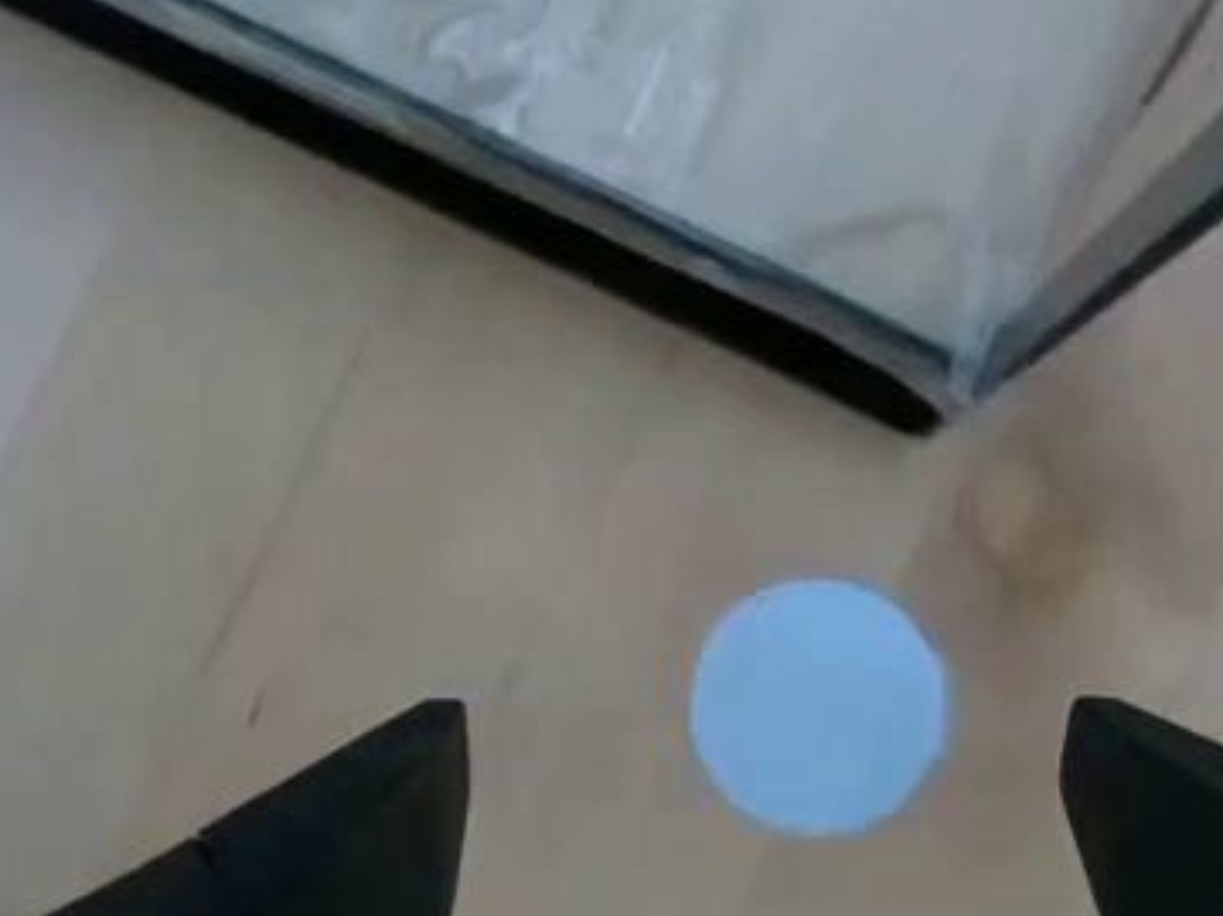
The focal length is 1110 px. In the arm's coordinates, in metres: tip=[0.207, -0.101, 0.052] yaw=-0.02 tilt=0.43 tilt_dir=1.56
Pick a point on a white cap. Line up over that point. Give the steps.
White cap: at (819, 706)
Going straight down, the gripper lands at: (756, 755)
Gap right in the picture ~ 0.006 m
Gap up in the picture ~ 0.005 m
Picture right, in the arm's axes = (cos(yaw), sin(yaw)) = (cos(-0.02), sin(-0.02)) = (1.000, -0.020)
Picture up, in the arm's axes = (-sin(yaw), cos(yaw)) = (0.020, 1.000)
Move = gap right * picture right + gap up * picture up = 0.006 * (1.000, -0.020) + 0.005 * (0.020, 1.000) = (0.006, 0.005) m
Target = tip + move = (0.207, -0.101) + (0.006, 0.005) = (0.213, -0.096) m
Distance to move = sqrt(0.006**2 + 0.005**2) = 0.008 m
Already lined up (within 0.02 m)? 0.008 < 0.02, so yes
